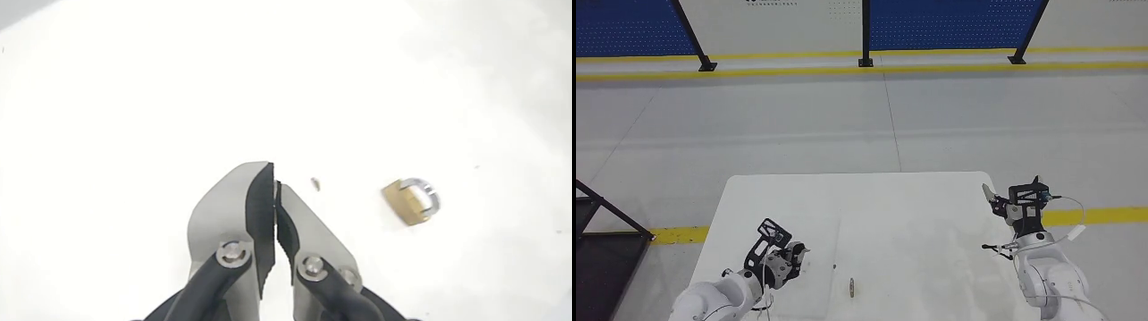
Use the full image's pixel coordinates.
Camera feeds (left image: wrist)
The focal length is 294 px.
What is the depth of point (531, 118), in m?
0.33
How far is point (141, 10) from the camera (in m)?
0.32
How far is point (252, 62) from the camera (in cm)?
31.8
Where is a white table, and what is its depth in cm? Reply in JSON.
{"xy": [169, 49], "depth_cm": 31.3}
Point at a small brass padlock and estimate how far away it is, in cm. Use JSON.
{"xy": [410, 202], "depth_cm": 26.2}
